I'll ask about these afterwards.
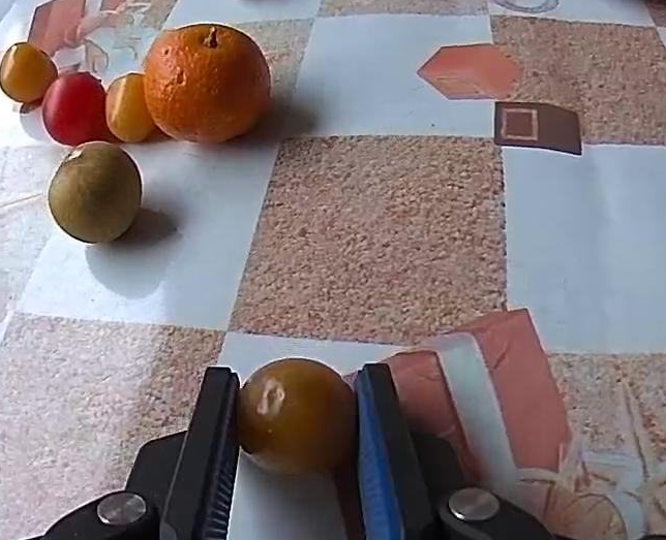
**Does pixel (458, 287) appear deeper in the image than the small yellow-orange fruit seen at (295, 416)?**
yes

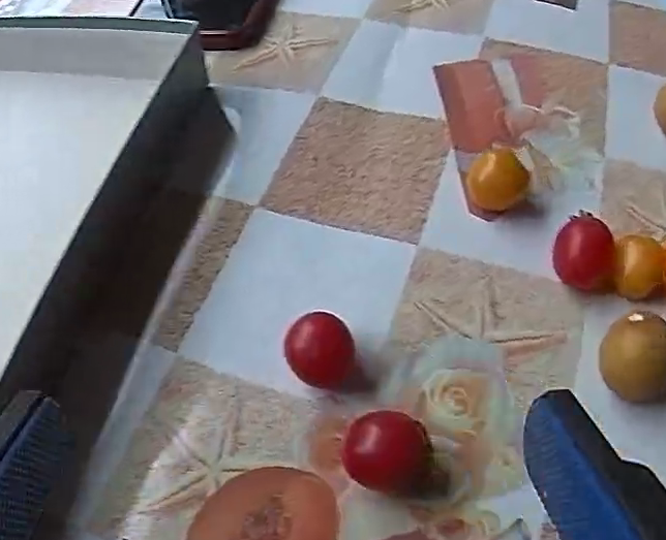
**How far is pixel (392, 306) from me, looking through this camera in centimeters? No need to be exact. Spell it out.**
twenty-one centimetres

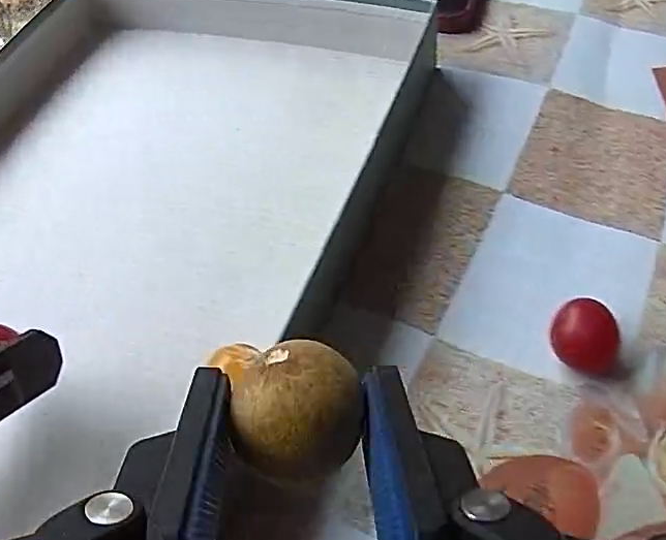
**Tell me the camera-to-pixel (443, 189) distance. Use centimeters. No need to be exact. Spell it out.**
twenty-four centimetres

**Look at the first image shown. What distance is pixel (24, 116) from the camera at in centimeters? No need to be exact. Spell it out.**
twenty-one centimetres

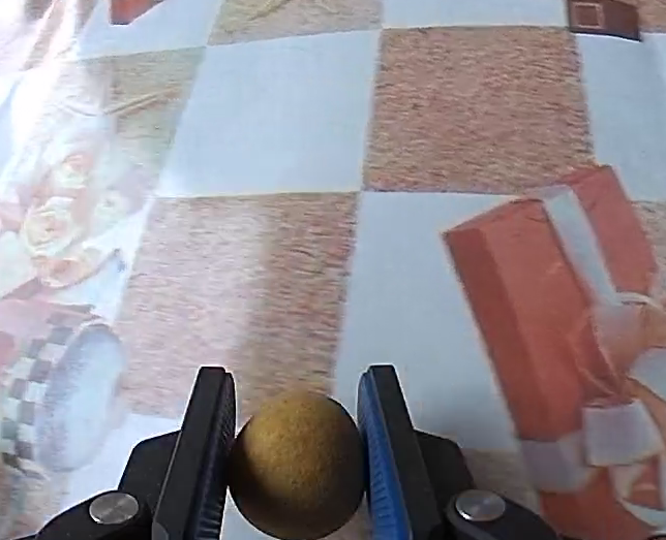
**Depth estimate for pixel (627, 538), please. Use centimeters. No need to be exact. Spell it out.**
twelve centimetres

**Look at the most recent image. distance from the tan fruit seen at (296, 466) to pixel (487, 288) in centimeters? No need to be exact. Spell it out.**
seven centimetres

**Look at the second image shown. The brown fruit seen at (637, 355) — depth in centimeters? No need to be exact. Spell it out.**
seventeen centimetres

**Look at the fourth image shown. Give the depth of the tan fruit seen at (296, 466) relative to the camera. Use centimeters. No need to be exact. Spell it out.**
ten centimetres

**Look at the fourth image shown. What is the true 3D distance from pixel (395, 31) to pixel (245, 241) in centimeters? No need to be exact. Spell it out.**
nine centimetres

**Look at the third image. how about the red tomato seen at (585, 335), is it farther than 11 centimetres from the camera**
yes

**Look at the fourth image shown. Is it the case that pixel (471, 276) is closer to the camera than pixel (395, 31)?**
yes

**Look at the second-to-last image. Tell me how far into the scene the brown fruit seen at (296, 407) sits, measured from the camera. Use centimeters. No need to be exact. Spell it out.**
eleven centimetres

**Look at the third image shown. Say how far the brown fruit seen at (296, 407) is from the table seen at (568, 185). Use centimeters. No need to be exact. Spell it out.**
seventeen centimetres

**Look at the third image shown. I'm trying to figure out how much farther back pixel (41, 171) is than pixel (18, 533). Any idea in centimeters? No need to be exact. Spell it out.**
ten centimetres

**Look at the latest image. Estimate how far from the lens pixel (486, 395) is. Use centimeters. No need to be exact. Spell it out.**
fourteen centimetres

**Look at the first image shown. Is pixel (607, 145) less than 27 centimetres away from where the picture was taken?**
yes

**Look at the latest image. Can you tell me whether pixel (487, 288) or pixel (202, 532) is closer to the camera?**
pixel (202, 532)

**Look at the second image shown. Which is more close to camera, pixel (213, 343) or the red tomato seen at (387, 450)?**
the red tomato seen at (387, 450)

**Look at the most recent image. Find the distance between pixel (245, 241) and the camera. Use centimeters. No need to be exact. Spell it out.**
seventeen centimetres

